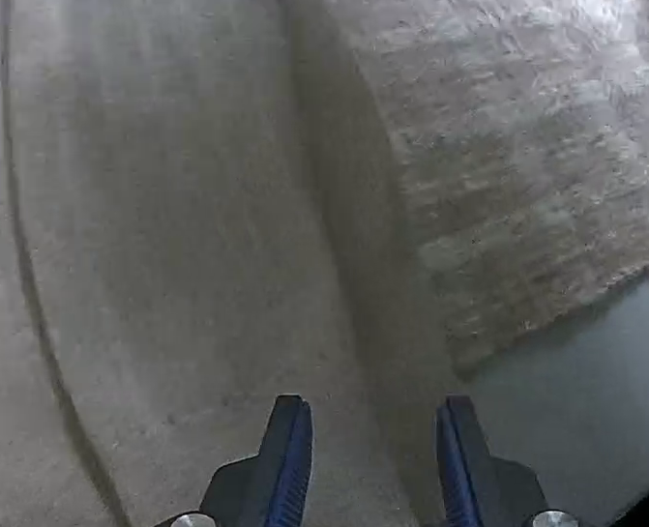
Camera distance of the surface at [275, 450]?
10.3 cm

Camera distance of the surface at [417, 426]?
16.4 cm

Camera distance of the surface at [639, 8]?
22.6 cm

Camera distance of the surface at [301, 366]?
16.1 cm

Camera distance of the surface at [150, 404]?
15.0 cm

